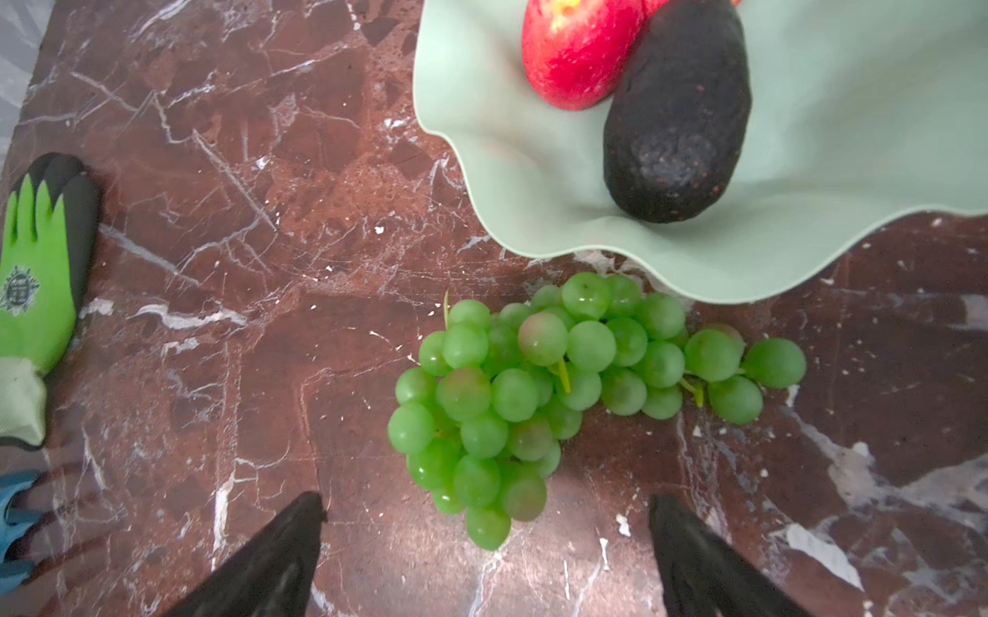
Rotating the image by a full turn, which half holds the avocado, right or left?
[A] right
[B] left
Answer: A
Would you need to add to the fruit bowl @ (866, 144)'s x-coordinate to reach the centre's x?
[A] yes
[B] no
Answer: B
